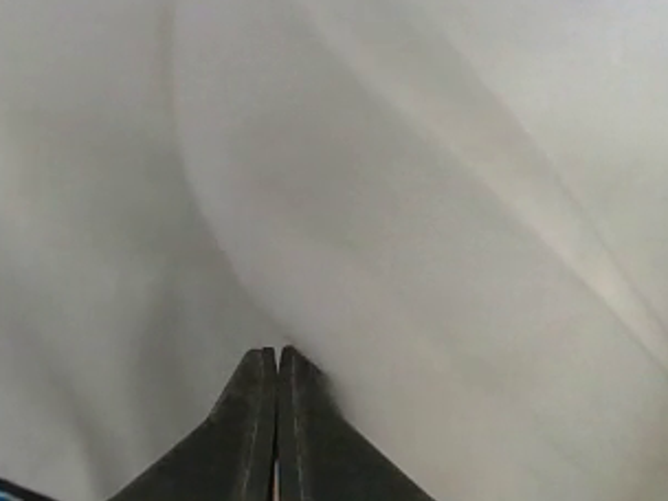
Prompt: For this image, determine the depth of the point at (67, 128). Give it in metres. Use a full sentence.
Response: The distance between the lens and the point at (67, 128) is 0.156 metres.

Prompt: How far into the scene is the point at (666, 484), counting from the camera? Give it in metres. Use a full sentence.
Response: The point at (666, 484) sits 0.169 metres from the camera.

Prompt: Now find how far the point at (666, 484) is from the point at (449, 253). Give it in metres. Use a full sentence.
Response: The estimated distance from the point at (666, 484) to the point at (449, 253) is 0.066 metres.

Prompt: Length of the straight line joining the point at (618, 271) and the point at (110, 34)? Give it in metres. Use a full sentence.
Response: The distance of the point at (618, 271) from the point at (110, 34) is about 0.099 metres.

